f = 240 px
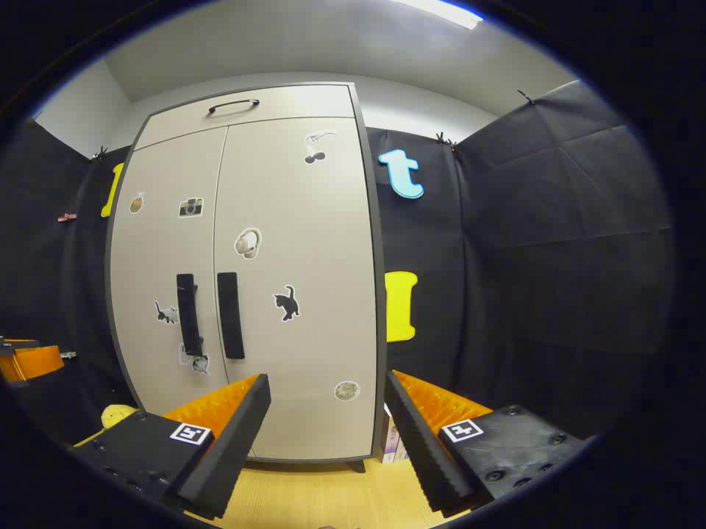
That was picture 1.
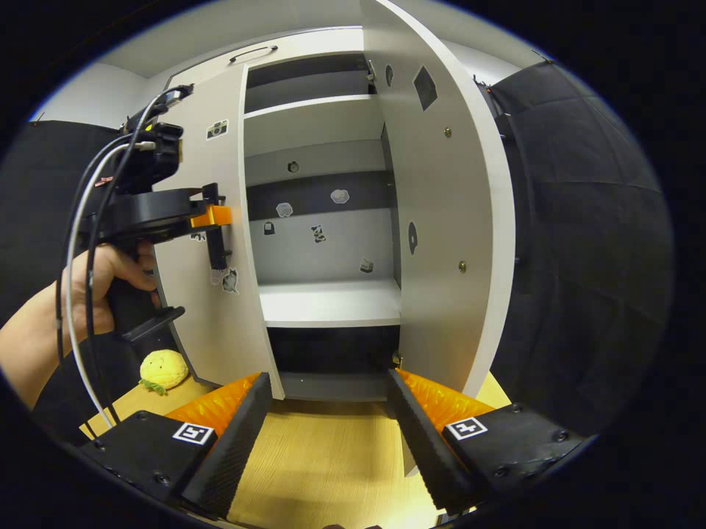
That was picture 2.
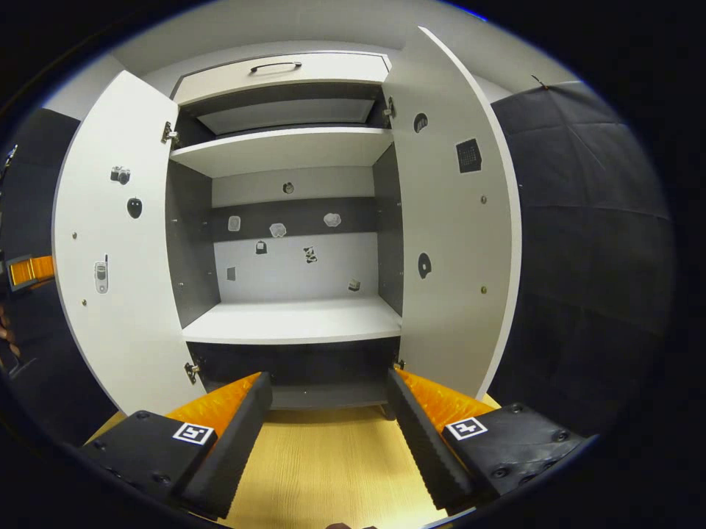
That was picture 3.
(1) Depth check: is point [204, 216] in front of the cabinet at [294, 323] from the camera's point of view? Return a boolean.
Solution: False
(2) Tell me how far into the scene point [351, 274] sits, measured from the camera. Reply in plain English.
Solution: Roughly 26.5 inches from the viewpoint.
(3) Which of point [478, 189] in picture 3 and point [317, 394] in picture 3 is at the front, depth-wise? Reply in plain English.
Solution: I'd say point [478, 189] in picture 3.
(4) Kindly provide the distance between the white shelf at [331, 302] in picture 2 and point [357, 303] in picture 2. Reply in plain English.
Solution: approx 2.1 inches
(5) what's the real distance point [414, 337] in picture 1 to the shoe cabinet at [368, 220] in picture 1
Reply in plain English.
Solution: My estimate is 24.6 inches.
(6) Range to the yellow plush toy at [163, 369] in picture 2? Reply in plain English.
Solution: I'd estimate 17.3 inches.
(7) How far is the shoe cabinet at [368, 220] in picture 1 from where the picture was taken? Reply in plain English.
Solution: About 13.7 inches from the camera.
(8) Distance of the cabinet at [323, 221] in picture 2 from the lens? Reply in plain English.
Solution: About 23.8 inches.
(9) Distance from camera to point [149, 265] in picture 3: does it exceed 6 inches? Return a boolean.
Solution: True
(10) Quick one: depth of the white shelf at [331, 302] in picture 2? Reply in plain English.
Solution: Depth: 18.2 inches.
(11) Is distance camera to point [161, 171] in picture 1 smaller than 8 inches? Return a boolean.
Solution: False
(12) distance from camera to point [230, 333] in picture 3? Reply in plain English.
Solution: About 15.7 inches.
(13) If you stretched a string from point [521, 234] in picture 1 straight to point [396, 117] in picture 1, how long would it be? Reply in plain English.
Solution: approx 30.7 inches
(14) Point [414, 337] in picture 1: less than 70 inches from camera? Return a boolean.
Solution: True
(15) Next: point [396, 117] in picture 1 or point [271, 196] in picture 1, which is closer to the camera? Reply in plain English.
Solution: Point [271, 196] in picture 1, by the look of it.
